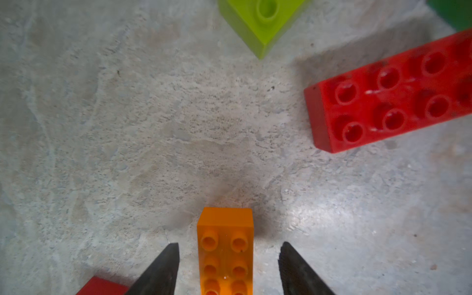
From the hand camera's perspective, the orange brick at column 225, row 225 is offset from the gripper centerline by 1.7 centimeters up.
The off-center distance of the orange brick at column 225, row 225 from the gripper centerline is 0.2 centimeters left.
